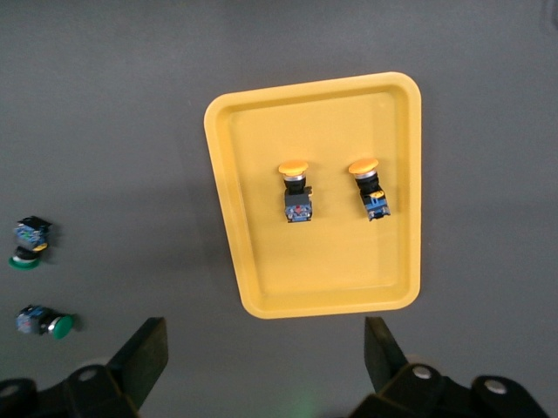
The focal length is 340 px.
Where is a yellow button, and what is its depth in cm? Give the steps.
Pixel: (295, 167)
Endpoints: (278, 168), (307, 168)
Apparent size = 307 - 278 = 29 px
Real size ≈ 3.8 cm
Depth = focal length × real size / apparent size = 340 × 3.8 / 29 = 44.6 cm
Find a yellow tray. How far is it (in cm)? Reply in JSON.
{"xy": [336, 263], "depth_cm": 51.4}
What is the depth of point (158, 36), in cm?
41.9
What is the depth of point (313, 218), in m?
0.489
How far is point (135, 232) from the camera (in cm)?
51.9
